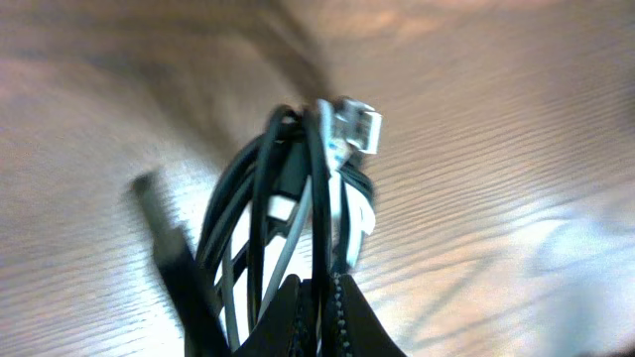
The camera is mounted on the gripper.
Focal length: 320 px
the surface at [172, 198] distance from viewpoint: 17.3 centimeters.
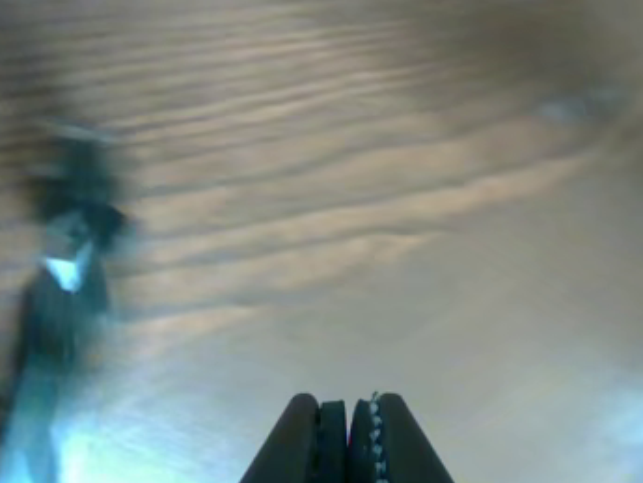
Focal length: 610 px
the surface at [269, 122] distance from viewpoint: 26.9 centimeters.
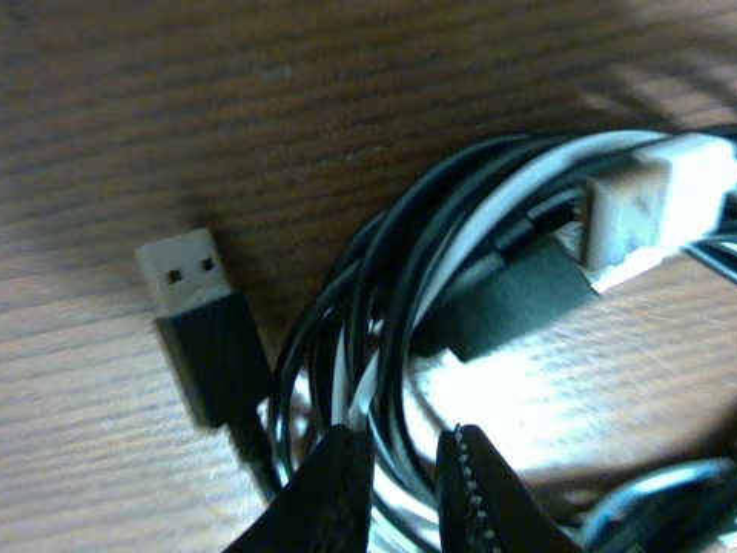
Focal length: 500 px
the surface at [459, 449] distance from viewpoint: 8.2 centimeters.
